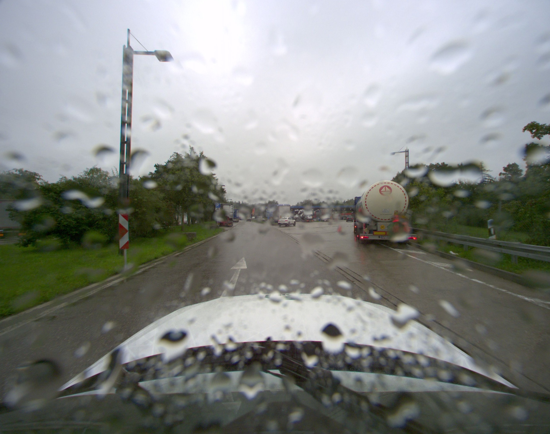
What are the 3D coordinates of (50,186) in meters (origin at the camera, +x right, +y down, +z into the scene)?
(-12.03, -1.54, 10.83)

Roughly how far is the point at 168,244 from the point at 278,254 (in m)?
7.25

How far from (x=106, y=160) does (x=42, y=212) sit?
7.21 meters

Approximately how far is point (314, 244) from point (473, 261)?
6.46 meters

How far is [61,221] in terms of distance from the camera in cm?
930

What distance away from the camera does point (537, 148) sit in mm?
8011

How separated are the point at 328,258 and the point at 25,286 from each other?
7.91 metres

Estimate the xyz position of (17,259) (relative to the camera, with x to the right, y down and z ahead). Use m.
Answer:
(-9.52, 1.57, 7.50)

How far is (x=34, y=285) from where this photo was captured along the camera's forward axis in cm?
449

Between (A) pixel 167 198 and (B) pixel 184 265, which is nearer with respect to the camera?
(B) pixel 184 265

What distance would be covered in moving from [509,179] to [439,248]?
3.58 metres

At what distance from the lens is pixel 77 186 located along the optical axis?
37.7 ft

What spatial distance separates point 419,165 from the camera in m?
38.3

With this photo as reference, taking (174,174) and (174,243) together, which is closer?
(174,243)

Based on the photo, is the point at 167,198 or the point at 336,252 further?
the point at 167,198

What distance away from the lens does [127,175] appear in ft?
41.4

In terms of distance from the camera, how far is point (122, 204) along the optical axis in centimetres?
1223

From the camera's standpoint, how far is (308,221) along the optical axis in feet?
190

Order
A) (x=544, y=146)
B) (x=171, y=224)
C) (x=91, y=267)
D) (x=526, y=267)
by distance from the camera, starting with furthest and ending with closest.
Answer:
(x=171, y=224) > (x=544, y=146) > (x=91, y=267) > (x=526, y=267)

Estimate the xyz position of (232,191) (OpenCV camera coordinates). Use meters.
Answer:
(-5.99, -3.03, 26.36)

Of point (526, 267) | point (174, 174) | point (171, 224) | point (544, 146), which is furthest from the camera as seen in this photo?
point (174, 174)

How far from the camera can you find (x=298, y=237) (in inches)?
615

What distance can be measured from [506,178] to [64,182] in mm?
18472
